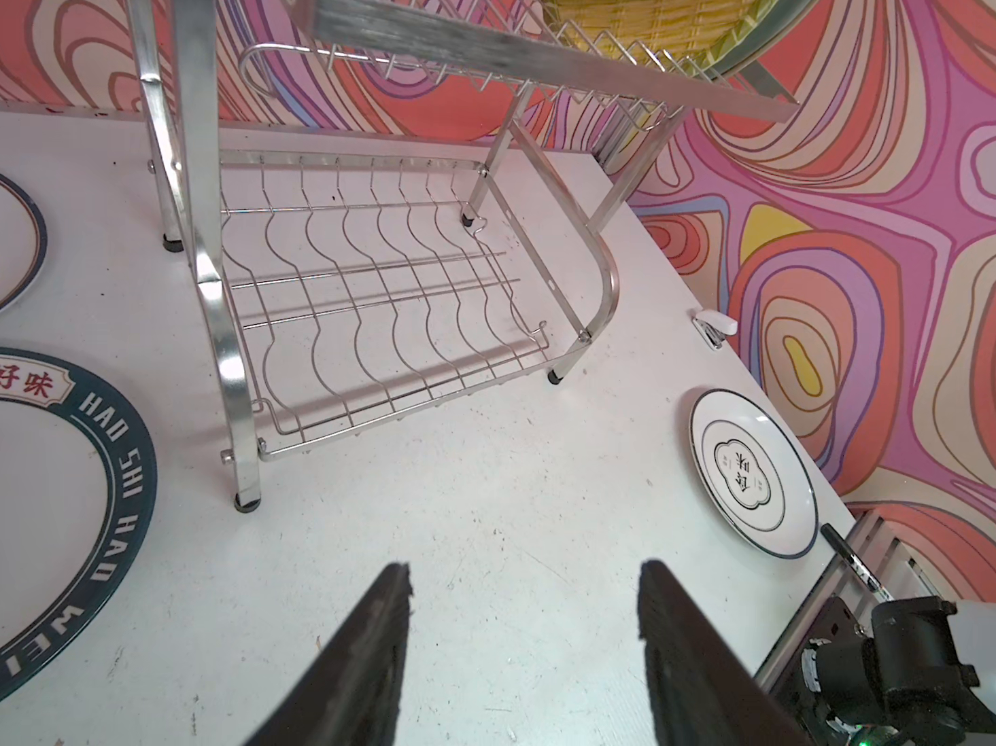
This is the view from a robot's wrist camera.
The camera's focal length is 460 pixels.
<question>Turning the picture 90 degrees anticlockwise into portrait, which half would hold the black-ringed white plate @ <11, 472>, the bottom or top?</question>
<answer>Bottom</answer>
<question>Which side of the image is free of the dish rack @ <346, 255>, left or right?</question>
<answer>Right</answer>
